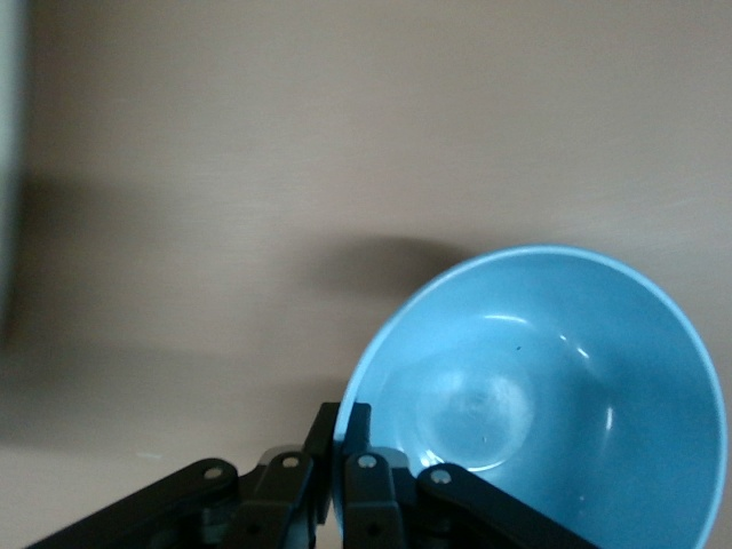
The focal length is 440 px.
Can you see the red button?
No
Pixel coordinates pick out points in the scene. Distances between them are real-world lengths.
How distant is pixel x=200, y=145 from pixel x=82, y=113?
2 inches
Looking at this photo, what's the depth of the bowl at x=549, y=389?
7 inches
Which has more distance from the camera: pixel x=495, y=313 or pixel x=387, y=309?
Pixel x=387, y=309
